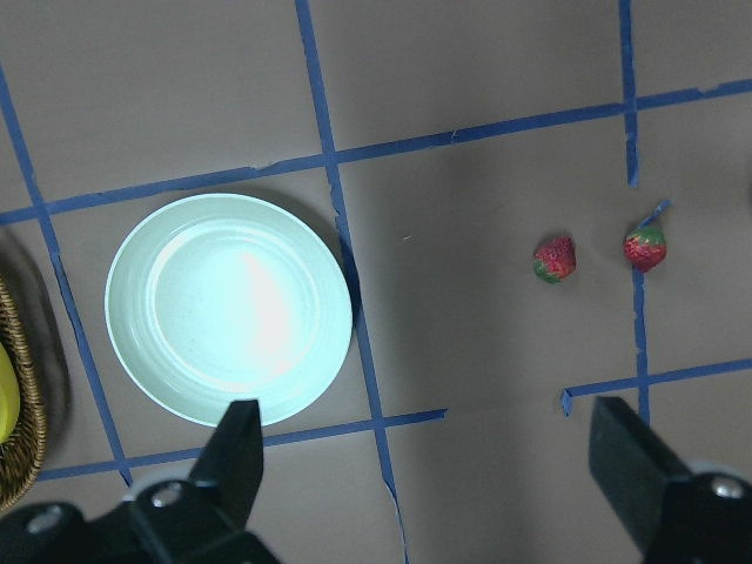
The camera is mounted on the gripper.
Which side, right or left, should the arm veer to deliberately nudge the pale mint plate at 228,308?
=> left
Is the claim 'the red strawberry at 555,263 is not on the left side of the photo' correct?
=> yes
